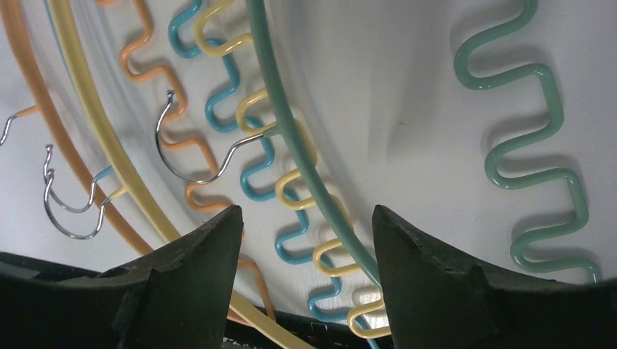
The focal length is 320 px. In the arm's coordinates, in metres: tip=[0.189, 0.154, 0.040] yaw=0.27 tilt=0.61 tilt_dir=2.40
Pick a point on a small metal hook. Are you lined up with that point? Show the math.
Small metal hook: pixel (14, 116)
Going straight down, the gripper lands at: (320, 194)
Error right in the picture ≈ -0.243 m
Error up in the picture ≈ 0.024 m
Picture right, in the arm's axes = (cos(yaw), sin(yaw)) = (cos(0.27), sin(0.27)) = (0.964, 0.267)
Picture up, in the arm's axes = (-sin(yaw), cos(yaw)) = (-0.267, 0.964)
Move = error right × picture right + error up × picture up = -0.243 × (0.964, 0.267) + 0.024 × (-0.267, 0.964) = (-0.241, -0.042) m
Target = tip + move = (0.189, 0.154) + (-0.241, -0.042) = (-0.052, 0.112) m
Distance to move = √((-0.241)² + (-0.042)²) = 0.245 m
Lined up (within 0.02 m)? 0.245 ≥ 0.02, so no
